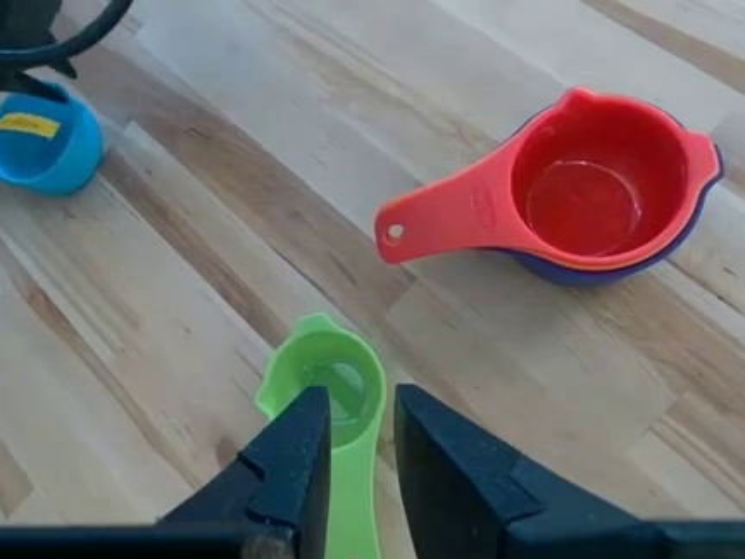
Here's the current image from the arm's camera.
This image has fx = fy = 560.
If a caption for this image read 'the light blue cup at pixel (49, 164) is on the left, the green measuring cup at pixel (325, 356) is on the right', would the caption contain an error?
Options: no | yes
no
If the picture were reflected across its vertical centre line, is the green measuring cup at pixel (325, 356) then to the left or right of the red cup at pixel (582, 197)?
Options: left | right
right
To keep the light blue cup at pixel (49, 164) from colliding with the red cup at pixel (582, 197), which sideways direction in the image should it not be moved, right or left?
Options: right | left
right
